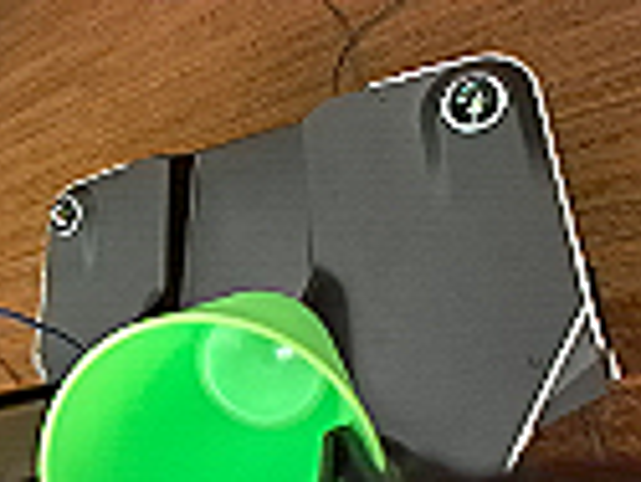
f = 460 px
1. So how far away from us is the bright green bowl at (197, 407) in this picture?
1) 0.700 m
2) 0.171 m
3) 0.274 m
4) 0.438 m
2) 0.171 m
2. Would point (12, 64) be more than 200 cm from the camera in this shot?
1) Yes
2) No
2) No
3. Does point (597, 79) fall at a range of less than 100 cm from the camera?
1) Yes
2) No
1) Yes
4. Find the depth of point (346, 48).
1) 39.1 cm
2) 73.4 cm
2) 73.4 cm
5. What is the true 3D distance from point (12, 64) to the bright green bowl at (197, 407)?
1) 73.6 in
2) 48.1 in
2) 48.1 in
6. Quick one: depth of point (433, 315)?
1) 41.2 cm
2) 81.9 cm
1) 41.2 cm
